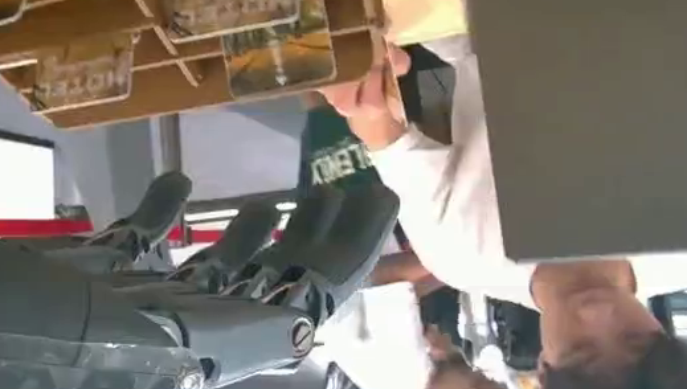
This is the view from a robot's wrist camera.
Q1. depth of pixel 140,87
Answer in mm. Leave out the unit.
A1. 308

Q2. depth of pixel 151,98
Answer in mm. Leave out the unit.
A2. 306

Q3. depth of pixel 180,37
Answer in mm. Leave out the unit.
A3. 217

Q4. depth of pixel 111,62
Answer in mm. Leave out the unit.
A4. 255

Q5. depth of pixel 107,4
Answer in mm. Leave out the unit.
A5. 260

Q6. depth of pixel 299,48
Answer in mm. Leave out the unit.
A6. 264

